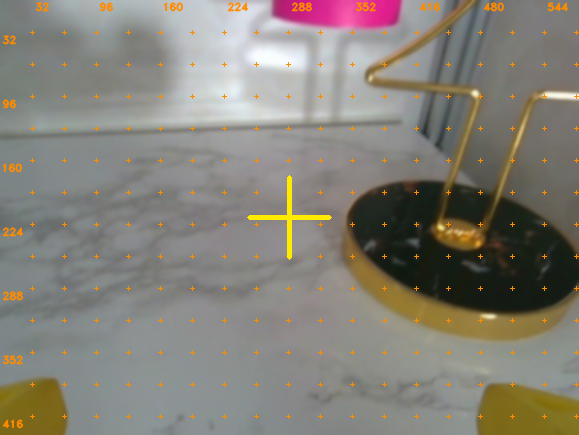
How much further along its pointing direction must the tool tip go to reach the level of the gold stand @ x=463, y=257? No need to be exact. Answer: The gold stand @ x=463, y=257: 18 centimetres.
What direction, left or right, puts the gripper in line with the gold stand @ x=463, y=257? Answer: Looks like right.
